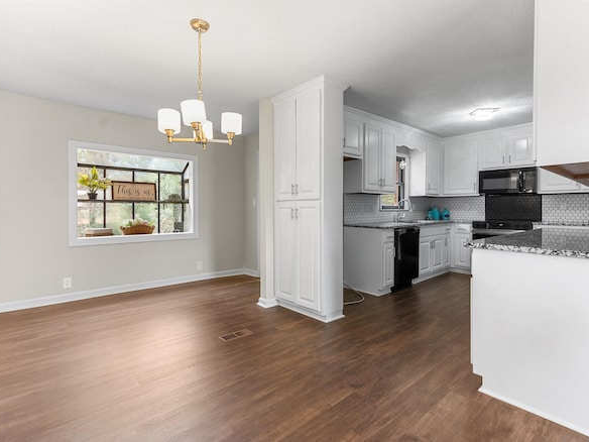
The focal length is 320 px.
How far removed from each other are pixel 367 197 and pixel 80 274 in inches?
162

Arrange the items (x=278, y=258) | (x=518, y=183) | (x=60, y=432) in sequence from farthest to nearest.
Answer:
(x=518, y=183) > (x=278, y=258) > (x=60, y=432)

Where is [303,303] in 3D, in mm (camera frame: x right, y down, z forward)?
(94, 877, 3413)

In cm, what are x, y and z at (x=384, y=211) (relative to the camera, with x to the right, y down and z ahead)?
(152, -16, 534)

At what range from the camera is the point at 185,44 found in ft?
8.26

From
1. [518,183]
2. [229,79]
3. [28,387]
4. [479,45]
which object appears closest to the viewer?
[28,387]

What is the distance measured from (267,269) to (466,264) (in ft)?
11.7

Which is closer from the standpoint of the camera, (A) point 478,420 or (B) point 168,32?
(A) point 478,420

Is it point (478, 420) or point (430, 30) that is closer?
point (478, 420)

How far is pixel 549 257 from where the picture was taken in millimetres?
1682

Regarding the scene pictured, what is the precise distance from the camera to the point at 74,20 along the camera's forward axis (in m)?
2.21

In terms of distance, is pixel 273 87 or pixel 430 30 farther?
pixel 273 87

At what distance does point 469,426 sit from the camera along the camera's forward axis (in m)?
1.63

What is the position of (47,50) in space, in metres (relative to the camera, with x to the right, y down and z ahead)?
(-2.00, -1.38, 2.64)

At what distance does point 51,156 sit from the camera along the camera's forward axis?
3.87 m

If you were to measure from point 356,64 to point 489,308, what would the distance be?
87.6 inches

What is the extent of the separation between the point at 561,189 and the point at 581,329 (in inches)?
151

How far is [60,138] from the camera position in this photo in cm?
392

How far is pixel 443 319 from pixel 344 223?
1.91 metres

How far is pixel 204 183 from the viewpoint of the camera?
5.17 metres

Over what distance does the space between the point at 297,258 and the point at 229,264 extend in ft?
7.68

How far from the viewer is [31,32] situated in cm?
236

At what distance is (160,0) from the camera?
1983 mm
